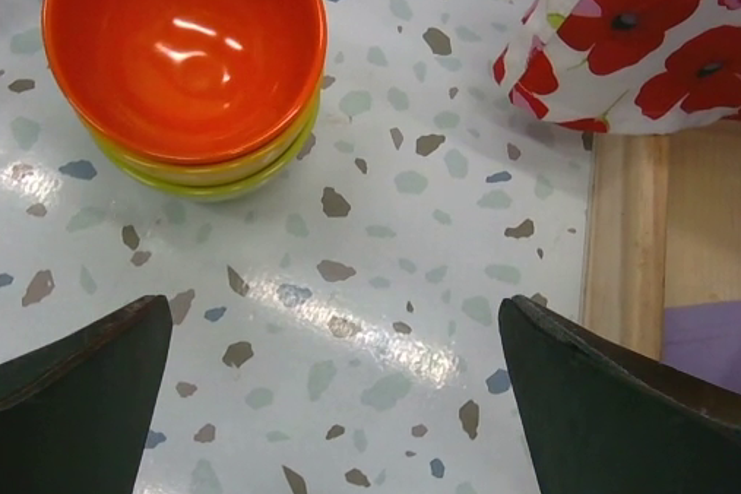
If the orange-red bowl at (x=184, y=13) were shoved to the left across the picture, would it head toward the middle or the edge? Format: JSON
Answer:
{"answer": "the edge"}
If you cut the photo in half but wanted to keep the orange-red bowl at (x=184, y=13), which half would you keep, right or left? Format: JSON
Answer:
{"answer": "left"}
